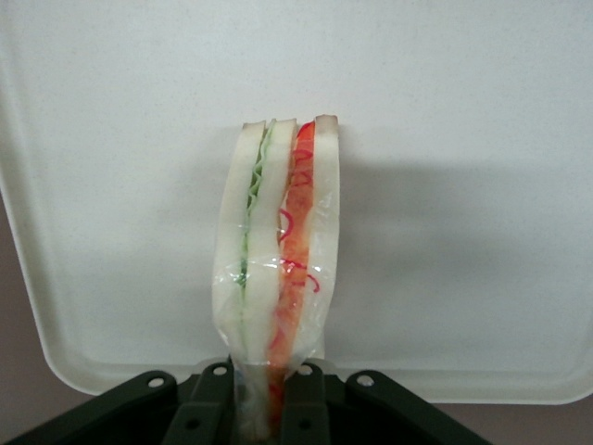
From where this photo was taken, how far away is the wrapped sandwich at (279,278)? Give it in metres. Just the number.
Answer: 0.125
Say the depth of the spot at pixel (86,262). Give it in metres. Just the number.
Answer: 0.227
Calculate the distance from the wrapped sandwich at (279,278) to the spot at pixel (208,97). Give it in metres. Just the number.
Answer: 0.120
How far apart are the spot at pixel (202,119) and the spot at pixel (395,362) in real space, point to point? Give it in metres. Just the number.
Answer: 0.200
